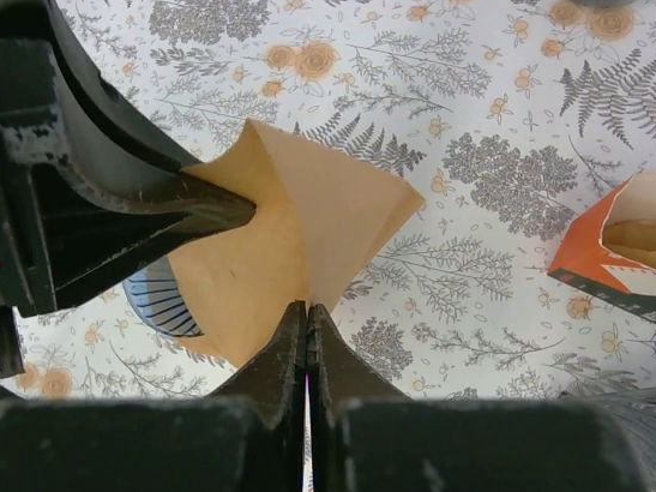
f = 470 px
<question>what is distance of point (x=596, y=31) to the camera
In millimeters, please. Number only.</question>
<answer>463</answer>
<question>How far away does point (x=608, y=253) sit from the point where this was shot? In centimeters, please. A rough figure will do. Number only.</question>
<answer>31</answer>
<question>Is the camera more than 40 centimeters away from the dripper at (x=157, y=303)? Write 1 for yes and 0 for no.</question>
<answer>0</answer>
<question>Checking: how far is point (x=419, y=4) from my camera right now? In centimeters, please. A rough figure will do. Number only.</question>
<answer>51</answer>
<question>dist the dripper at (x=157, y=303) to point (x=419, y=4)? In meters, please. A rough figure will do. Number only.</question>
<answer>0.41</answer>
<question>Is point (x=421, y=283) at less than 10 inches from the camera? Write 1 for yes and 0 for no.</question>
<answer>0</answer>
